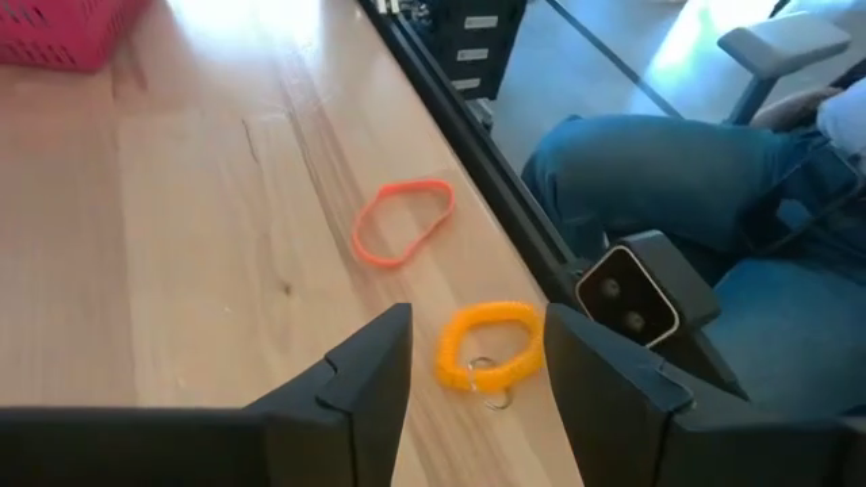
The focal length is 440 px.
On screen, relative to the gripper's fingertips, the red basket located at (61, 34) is higher.
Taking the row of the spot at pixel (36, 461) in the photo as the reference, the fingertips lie above it.
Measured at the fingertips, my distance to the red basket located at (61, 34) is 293 mm.
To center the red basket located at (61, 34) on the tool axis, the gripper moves 222 mm left and 85 mm up.
